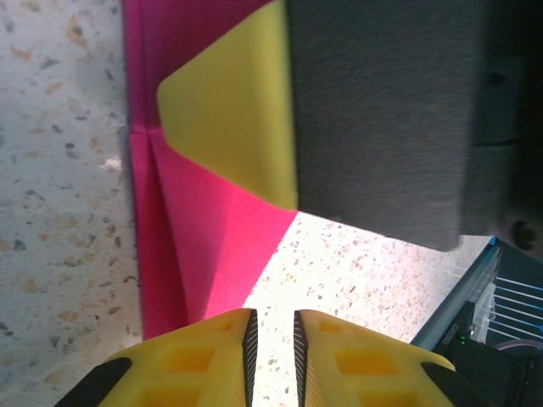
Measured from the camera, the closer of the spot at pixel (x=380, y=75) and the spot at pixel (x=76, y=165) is the spot at pixel (x=380, y=75).
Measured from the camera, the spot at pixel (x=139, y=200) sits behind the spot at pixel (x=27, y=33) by 22 millimeters.
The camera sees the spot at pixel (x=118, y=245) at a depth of 85 millimeters.
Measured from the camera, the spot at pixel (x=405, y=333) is 278 millimeters away.
